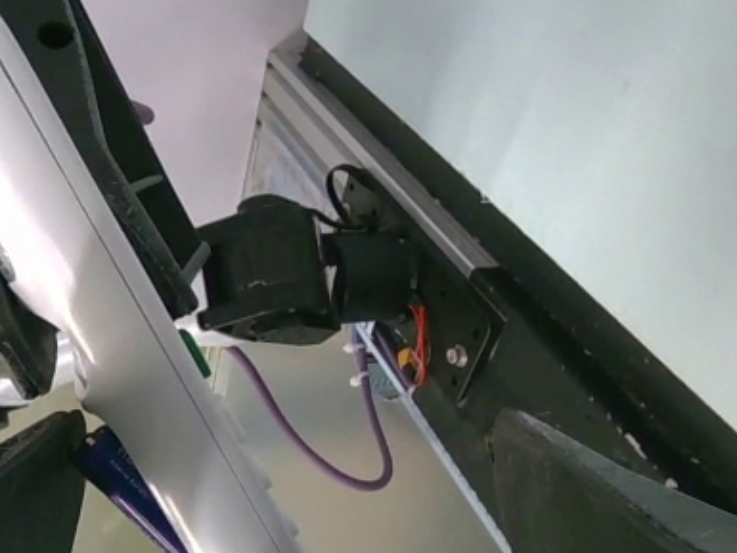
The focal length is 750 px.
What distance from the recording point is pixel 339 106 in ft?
2.085

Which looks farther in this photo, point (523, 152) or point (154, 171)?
point (523, 152)

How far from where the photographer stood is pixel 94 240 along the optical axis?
0.118 metres

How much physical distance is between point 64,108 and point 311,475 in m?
0.601

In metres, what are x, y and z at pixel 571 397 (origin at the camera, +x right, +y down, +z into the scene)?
(0.107, 0.065, 0.407)

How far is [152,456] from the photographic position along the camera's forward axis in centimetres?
12.6

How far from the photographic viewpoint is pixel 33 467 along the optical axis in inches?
4.34

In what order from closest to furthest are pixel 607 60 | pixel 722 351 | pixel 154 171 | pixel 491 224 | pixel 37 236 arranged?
pixel 37 236 < pixel 154 171 < pixel 722 351 < pixel 607 60 < pixel 491 224

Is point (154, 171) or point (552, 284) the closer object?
point (154, 171)

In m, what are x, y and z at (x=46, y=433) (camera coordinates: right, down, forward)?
(-0.054, 0.026, 0.118)

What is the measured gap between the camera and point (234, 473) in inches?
5.06

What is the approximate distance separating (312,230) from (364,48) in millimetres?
189

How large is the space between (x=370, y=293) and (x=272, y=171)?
0.291 metres

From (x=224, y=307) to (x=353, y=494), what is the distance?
0.874 ft

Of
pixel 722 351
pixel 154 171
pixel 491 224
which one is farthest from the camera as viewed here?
pixel 491 224

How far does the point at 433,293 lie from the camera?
502 mm

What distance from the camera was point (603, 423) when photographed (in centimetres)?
38.9

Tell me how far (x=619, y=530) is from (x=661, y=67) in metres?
0.310

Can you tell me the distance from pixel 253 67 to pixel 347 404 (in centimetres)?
33.0

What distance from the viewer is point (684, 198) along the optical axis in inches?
13.79

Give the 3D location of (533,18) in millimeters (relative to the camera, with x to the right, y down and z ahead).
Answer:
(88, -139, 426)

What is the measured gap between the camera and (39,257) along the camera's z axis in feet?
0.386

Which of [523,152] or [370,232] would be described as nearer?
[523,152]
